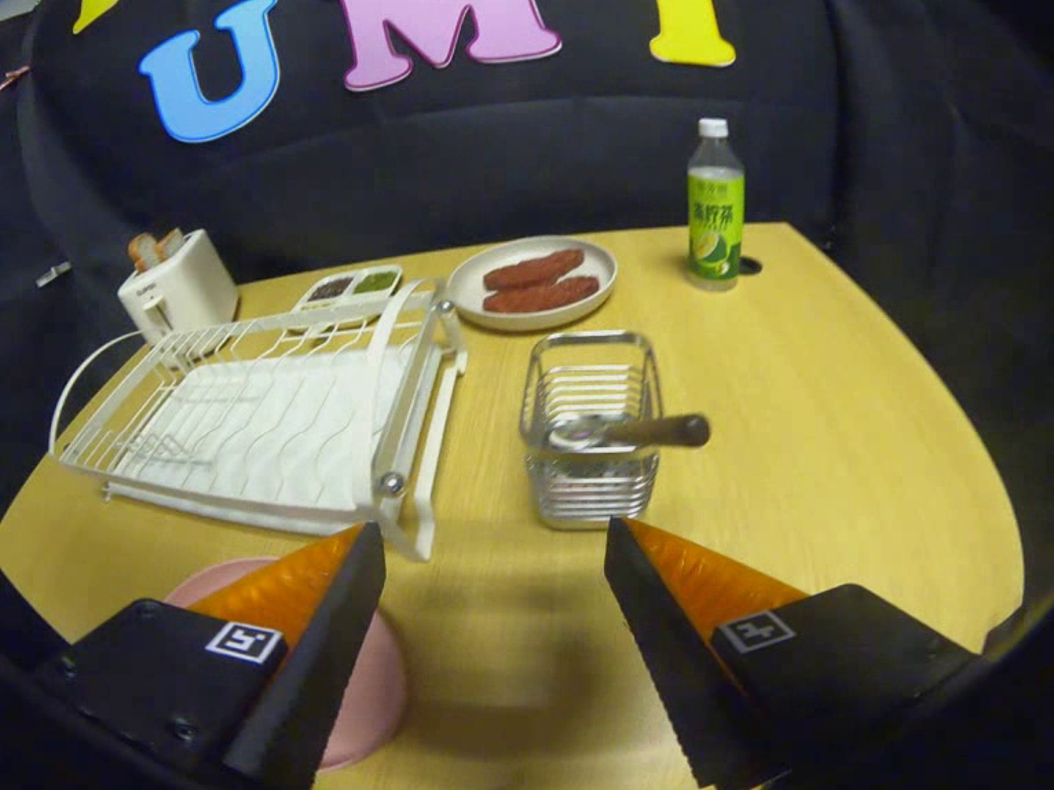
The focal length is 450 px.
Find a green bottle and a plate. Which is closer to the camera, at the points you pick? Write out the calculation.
Green bottle: pixel (713, 169), depth: about 37.1 cm
Plate: pixel (523, 248), depth: about 58.8 cm
Compare the depths: 37.1 < 58.8
Closer: green bottle
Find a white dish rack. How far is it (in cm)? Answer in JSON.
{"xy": [255, 431], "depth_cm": 38.3}
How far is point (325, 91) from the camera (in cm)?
57.5
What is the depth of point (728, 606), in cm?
7.9
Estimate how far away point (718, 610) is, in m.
0.078
